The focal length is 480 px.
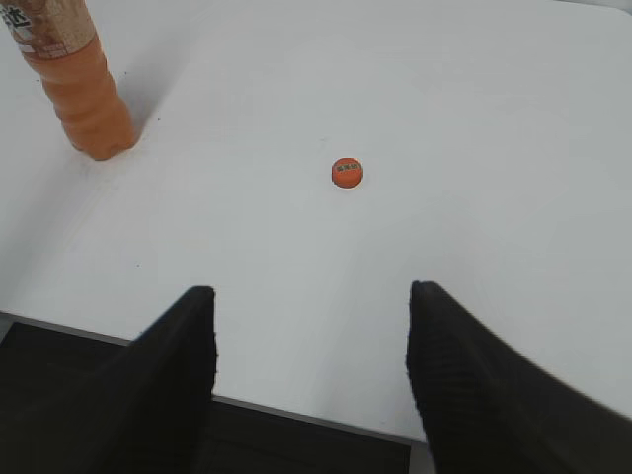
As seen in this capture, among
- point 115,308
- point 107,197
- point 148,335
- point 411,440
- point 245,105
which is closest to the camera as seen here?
point 148,335

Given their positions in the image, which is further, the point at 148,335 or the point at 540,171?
the point at 540,171

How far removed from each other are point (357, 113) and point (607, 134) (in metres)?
0.25

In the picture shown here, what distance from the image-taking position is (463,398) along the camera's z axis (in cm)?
8.4

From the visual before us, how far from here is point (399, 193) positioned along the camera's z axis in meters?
0.44

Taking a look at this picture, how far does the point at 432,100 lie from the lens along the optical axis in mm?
517

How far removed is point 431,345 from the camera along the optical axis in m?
0.10

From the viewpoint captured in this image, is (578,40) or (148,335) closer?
(148,335)

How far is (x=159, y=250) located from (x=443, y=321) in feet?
1.14

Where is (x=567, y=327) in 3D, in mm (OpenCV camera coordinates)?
(186, 80, 365)

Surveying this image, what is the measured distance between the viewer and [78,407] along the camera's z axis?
0.07 meters

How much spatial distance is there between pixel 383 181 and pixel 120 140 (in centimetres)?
25.1

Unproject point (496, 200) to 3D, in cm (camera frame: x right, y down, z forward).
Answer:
(15.9, -1.7, 43.5)

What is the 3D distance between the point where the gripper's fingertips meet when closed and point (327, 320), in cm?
25.2

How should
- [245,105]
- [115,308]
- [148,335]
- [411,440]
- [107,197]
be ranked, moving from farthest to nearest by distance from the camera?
1. [245,105]
2. [107,197]
3. [115,308]
4. [411,440]
5. [148,335]

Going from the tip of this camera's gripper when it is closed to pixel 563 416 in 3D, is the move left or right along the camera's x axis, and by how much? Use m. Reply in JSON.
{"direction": "right", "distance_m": 0.035}

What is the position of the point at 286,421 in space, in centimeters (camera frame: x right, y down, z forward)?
(-2.3, 14.7, 35.5)

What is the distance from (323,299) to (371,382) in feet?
0.24

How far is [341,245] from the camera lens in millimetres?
408

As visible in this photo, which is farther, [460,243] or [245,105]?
[245,105]

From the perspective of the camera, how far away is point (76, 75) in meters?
0.39

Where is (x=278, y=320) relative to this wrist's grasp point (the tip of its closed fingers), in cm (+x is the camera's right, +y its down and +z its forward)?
(-2.9, 5.1, 24.7)

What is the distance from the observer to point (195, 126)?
0.49 m

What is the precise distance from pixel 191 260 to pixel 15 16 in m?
0.22

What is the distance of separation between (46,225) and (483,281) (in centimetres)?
36.9

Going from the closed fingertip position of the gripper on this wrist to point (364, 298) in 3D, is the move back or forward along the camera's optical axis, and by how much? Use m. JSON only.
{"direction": "forward", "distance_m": 0.257}

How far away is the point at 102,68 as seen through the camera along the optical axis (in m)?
0.41
